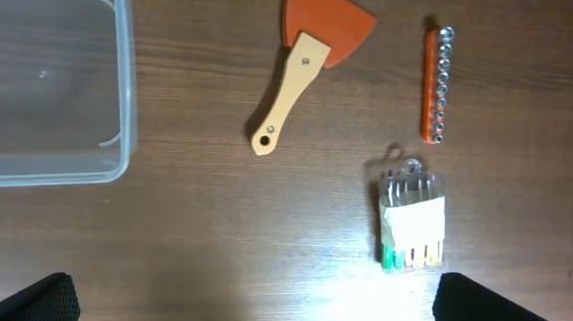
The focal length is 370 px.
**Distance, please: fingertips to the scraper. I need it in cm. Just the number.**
31.1

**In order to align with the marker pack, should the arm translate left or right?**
right

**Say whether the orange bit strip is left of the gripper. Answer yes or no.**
No

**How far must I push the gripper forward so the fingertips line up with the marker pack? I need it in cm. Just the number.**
26.1

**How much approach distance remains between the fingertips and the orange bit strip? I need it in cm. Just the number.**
32.0

